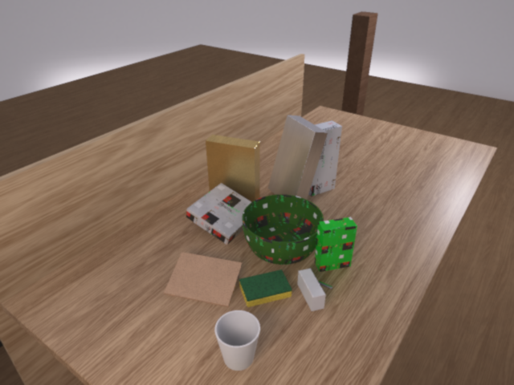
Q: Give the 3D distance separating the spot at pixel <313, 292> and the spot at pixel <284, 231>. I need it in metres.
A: Approximately 0.275m.
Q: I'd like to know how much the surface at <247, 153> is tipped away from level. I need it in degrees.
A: Approximately 90 degrees.
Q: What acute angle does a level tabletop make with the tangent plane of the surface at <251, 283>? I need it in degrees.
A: Approximately 0 degrees.
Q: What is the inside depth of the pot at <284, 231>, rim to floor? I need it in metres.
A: Approximately 0.084m.
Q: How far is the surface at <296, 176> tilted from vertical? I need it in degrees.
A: Approximately 15 degrees.
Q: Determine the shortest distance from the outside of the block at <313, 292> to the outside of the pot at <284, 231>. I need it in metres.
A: Approximately 0.054m.
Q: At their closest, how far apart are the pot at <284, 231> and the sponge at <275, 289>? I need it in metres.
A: Approximately 0.031m.
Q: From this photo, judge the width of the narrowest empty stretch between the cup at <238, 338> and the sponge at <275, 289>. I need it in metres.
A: Approximately 0.092m.
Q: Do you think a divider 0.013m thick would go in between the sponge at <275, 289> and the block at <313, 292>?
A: Yep.
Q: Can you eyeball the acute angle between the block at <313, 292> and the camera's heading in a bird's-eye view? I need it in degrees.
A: Approximately 16 degrees.
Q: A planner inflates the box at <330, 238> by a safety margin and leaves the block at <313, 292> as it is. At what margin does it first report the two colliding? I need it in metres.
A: Approximately 0.044m.
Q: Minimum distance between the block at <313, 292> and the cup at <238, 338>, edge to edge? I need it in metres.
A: Approximately 0.156m.
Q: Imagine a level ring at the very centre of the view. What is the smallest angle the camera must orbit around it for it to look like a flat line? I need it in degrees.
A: Approximately 33 degrees.
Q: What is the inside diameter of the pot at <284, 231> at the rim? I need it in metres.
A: Approximately 0.204m.
